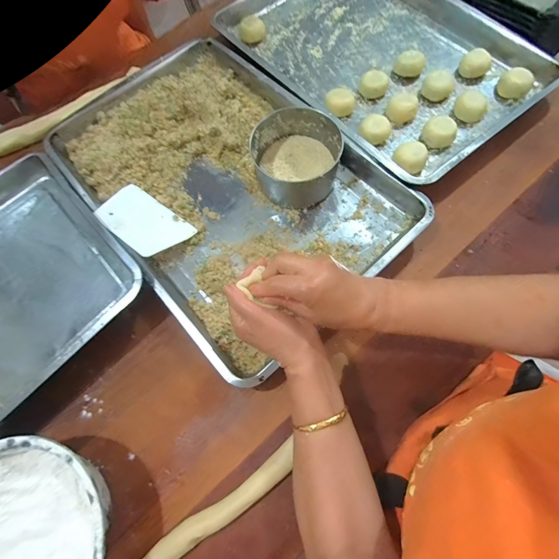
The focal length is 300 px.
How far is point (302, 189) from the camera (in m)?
0.463
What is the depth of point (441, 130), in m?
0.502
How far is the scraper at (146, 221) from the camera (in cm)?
49.1
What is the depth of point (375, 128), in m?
0.511
